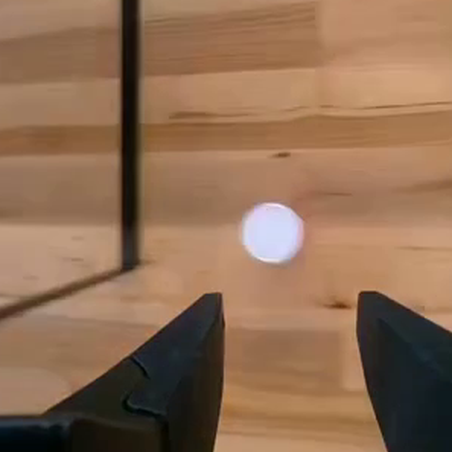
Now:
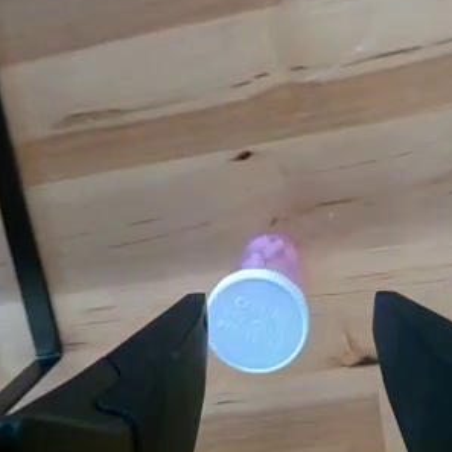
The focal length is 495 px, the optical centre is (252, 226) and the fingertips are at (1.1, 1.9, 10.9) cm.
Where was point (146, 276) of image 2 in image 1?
[202, 222]
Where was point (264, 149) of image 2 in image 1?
[295, 153]
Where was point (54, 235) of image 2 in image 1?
[150, 185]
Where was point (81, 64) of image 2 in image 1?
[192, 83]
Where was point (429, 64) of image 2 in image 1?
[407, 117]
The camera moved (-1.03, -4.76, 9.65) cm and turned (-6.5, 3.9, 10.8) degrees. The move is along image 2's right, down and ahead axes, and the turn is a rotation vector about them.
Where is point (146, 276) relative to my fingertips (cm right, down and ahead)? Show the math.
Match in image 1: (202, 222)
Lens distortion: small
With the camera's turn undone = (202, 222) rotated by (6.5, -3.9, -10.8) degrees = (162, 178)
Shift in y = 178 − 276 = -98 px
Pixels from centre = 178 − 226 = -48 px
Depth = (focal length × move down − pixels from centre × move ahead) / shift = (495 × (-4.76) − (-48) × 9.65) / (-98) = (-2356.2 − (-463.2)) / (-98) = -1893 / (-98) = 19.3 cm
Right of the camera = (x − centre x) × depth / focal length = (146 − 252) × 19.3 / 495 = -4.1 cm
Down from the camera = (y − centre y) × depth / focal length = (276 − 226) × 19.3 / 495 = 1.9 cm
Offset = (right, down, depth) − fingertips = (-4.1, 1.9, 19.3) − (1.1, 1.9, 10.9) = (-5.2, 0.0, 8.4) cm
Would the fingertips close on that exact spot? no
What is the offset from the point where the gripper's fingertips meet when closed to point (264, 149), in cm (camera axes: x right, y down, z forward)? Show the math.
Match in image 1: (295, 153)
Lens distortion: small
With the camera's turn undone = (295, 153) rotated by (6.5, -3.9, -10.8) degrees = (242, 91)
Shift in y = 91 − 149 = -58 px
Pixels from centre = 91 − 226 = -135 px
Depth = (focal length × move down − pixels from centre × move ahead) / shift = (495 × (-4.76) − (-135) × 9.65) / (-58) = (-2356.2 − (-1302.75)) / (-58) = -1053.45 / (-58) = 18.2 cm
Right of the camera = (x − centre x) × depth / focal length = (264 − 252) × 18.2 / 495 = 0.4 cm
Down from the camera = (y − centre y) × depth / focal length = (149 − 226) × 18.2 / 495 = -2.8 cm
Offset = (right, down, depth) − fingertips = (0.4, -2.8, 18.2) − (1.1, 1.9, 10.9) = (-0.7, -4.7, 7.3) cm
Would the fingertips close on that exact spot? no
